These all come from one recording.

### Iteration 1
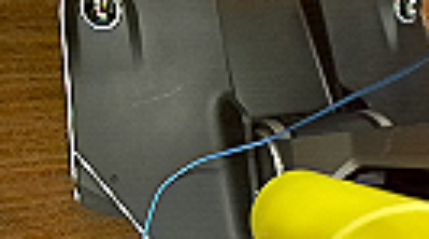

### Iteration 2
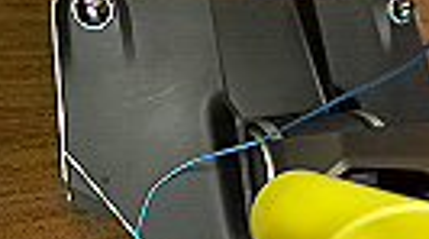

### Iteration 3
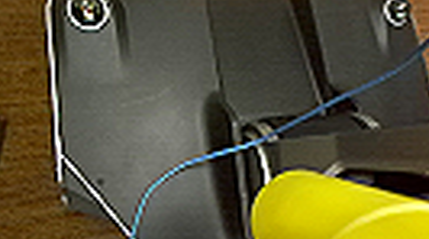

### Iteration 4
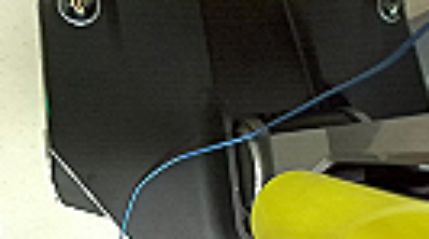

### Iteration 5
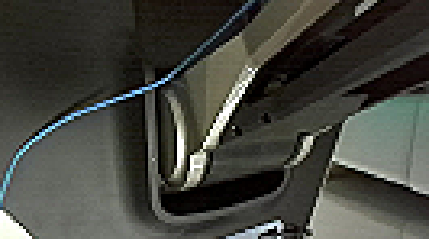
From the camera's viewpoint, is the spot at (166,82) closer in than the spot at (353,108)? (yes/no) No.
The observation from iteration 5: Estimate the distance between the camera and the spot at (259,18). Depth: 0.157 meters.
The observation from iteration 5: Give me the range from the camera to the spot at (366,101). The spot at (366,101) sits about 0.240 meters away.
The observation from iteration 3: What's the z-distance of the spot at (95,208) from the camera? The depth is 0.380 meters.
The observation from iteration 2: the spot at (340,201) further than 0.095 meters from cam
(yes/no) Yes.
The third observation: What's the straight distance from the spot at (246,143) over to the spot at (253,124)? About 0.032 meters, straight-line.
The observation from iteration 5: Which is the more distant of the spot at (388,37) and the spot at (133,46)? That would be the spot at (133,46).
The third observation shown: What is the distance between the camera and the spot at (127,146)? About 0.385 meters from the camera.
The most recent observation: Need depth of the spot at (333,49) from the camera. Depth: 0.171 meters.
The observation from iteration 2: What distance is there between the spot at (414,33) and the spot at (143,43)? My estimate is 0.507 meters.
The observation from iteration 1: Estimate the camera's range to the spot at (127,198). Somewhere near 0.366 meters.
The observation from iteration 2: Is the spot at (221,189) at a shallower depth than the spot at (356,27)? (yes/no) Yes.
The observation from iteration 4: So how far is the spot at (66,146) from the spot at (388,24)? Around 0.586 meters.
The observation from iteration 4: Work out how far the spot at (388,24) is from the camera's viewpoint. Close to 0.556 meters.
